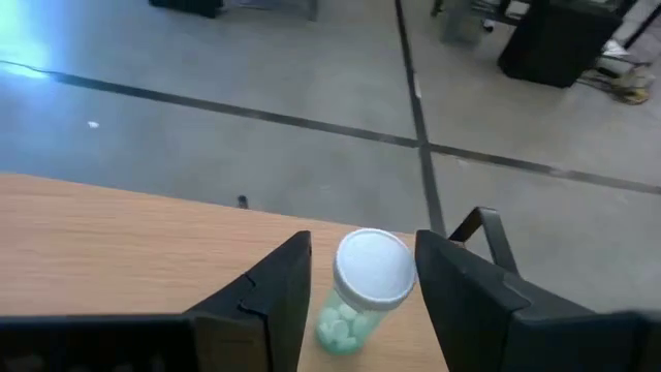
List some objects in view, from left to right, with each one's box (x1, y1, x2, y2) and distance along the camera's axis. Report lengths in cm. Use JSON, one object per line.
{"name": "black metal bracket", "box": [449, 207, 518, 275], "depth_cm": 17.4}
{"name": "black box", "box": [498, 0, 622, 88], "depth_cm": 246.0}

